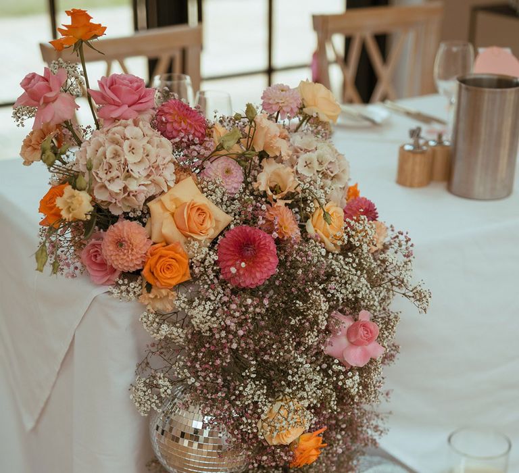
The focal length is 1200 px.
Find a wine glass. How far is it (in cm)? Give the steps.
Position in the image: (451, 70)
Opposite edges: (449, 134), (456, 41)
Span in pixels = √((456 − 449)² + (134 − 41)²) = 93 px
True span ≈ 18.0 cm
Depth = focal length × true span ÷ span in pixels = 1200 × 18.0 ÷ 93 = 232.3 cm
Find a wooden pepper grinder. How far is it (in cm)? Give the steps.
Position in the image: (414, 162)
Opposite edges: (413, 186), (417, 127)
Span in pixels = √((417 − 413)² + (186 − 127)²) = 59 px
True span ≈ 10.1 cm
Depth = focal length × true span ÷ span in pixels = 1200 × 10.1 ÷ 59 = 205.4 cm
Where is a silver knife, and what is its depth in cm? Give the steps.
Position in the image: (413, 113)
Opposite edges: (383, 103), (445, 124)
Span in pixels = √((445 − 383)² + (124 − 103)²) = 65 px
True span ≈ 13.3 cm
Depth = focal length × true span ÷ span in pixels = 1200 × 13.3 ÷ 65 = 245.5 cm
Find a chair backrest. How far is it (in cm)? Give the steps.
Position in the image: (146, 48)
Opposite edges: (41, 52), (201, 49)
Span in pixels = √((201 − 41)² + (52 − 49)²) = 160 px
True span ≈ 34.3 cm
Depth = focal length × true span ÷ span in pixels = 1200 × 34.3 ÷ 160 = 257.2 cm
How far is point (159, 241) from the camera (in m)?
1.63
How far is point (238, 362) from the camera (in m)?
1.64
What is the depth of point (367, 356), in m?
1.66
